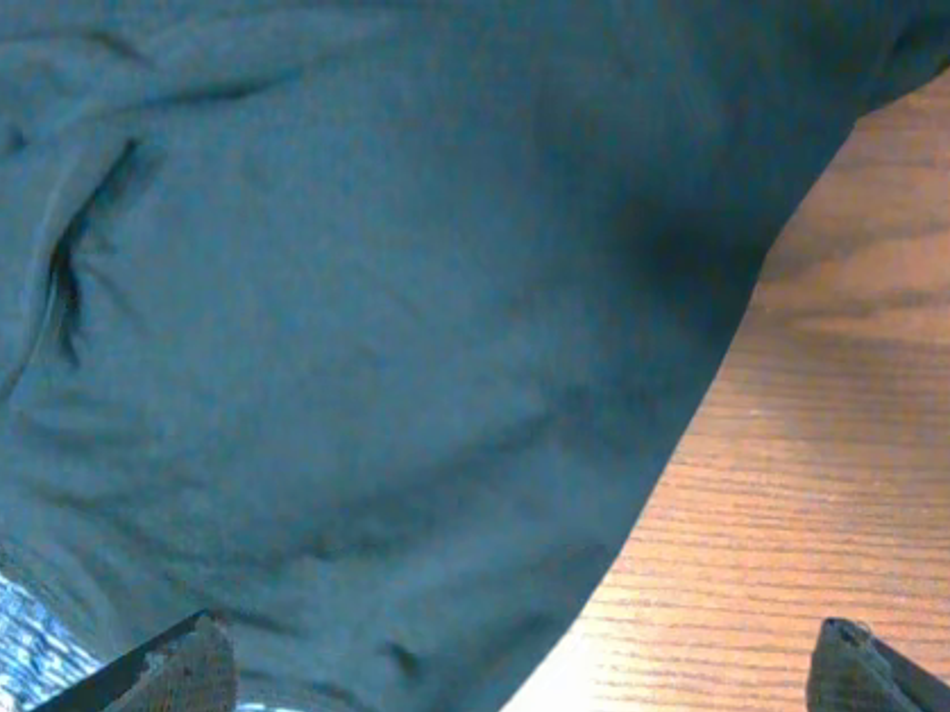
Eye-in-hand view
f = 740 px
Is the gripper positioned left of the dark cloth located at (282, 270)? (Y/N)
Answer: N
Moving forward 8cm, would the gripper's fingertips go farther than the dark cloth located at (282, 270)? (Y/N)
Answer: N
